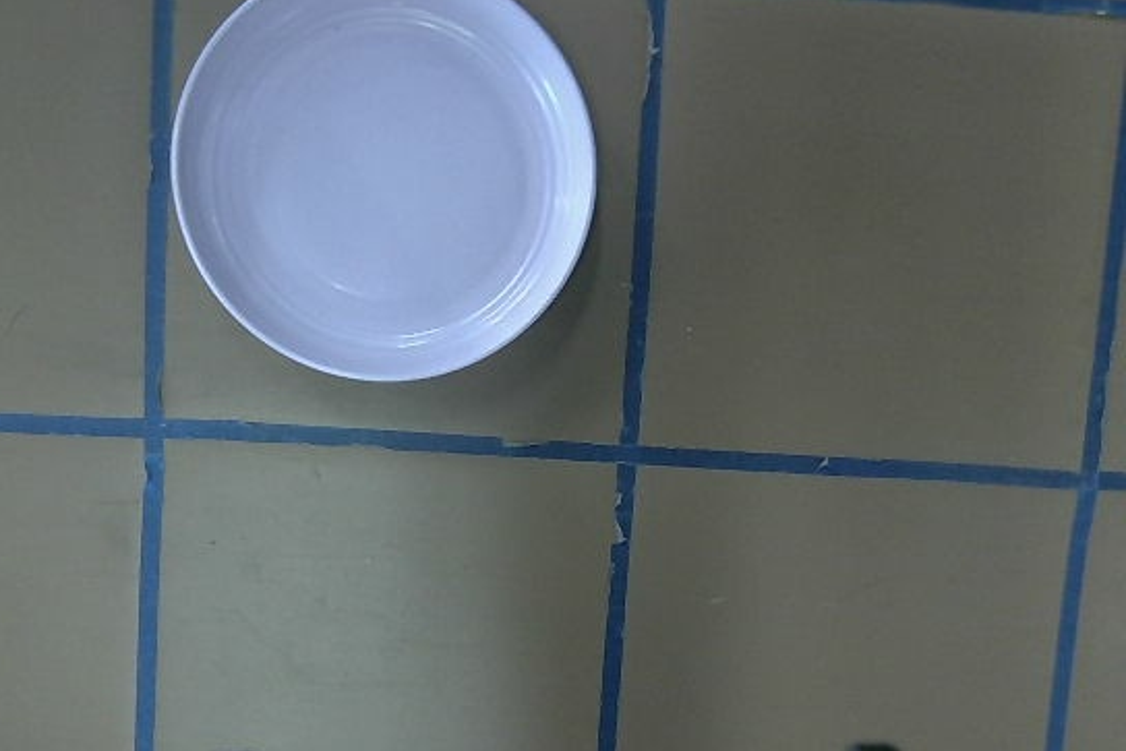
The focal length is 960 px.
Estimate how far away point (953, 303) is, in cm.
49.3
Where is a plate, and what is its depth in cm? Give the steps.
Pixel: (388, 160)
Opposite edges: (172, 167), (595, 167)
Span in the image = 595 - 172 = 423 px
Real span ≈ 20.2 cm
Distance from the camera = focal length · real span / span in the image = 960 · 20.2 / 423 = 45.8 cm
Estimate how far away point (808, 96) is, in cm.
48.4
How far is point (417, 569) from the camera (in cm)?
50.1
